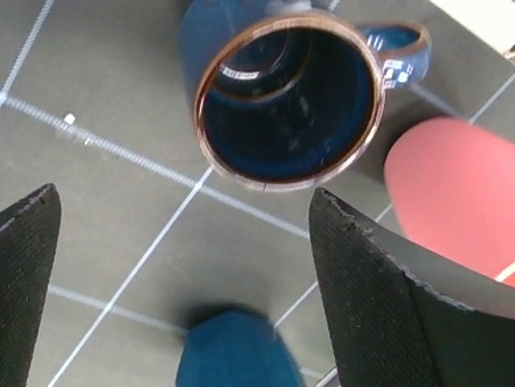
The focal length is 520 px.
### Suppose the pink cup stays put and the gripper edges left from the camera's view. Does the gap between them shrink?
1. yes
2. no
2. no

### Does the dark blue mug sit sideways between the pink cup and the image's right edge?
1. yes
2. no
2. no

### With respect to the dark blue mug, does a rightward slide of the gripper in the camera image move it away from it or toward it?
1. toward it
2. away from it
1. toward it

